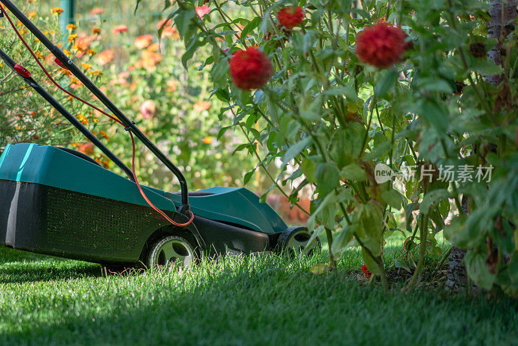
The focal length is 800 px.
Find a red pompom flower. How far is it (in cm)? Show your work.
Location: (381, 45)
Edges: (356, 49), (404, 41)
Span in pixels = sqrt((404 - 356)^2 + (49 - 41)^2) = 49 px
True span ≈ 10.4 cm
Distance from the camera = focal length * true span / span in pixels = 800 * 10.4 / 49 = 169.8 cm
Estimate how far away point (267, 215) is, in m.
2.865
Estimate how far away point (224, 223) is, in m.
2.689
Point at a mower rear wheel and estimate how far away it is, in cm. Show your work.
Location: (171, 252)
Edges: (147, 256), (194, 249)
Span in pixels = sqrt((194 - 147)^2 + (256 - 249)^2) = 48 px
True span ≈ 15.2 cm
Distance from the camera = focal length * true span / span in pixels = 800 * 15.2 / 48 = 253.3 cm
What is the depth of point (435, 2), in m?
1.706
